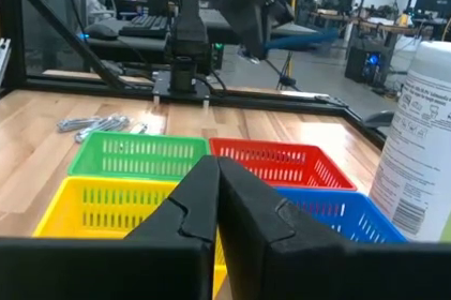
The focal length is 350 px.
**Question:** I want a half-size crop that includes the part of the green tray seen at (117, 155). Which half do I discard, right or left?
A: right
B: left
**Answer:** A

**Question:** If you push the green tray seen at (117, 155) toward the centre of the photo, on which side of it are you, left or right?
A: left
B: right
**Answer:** A

